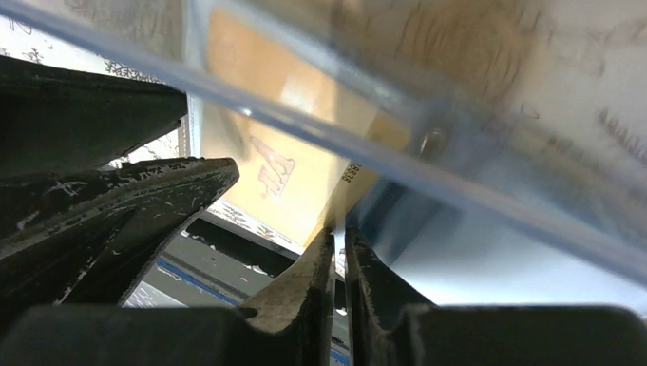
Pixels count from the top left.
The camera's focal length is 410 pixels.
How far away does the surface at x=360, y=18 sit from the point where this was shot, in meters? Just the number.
0.093
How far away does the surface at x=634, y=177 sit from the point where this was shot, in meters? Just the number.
0.086
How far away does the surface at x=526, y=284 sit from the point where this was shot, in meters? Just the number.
0.124
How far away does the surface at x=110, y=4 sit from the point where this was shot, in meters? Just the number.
0.133
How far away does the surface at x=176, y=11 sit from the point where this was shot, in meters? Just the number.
0.120
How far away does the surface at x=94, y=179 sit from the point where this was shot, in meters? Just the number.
0.092
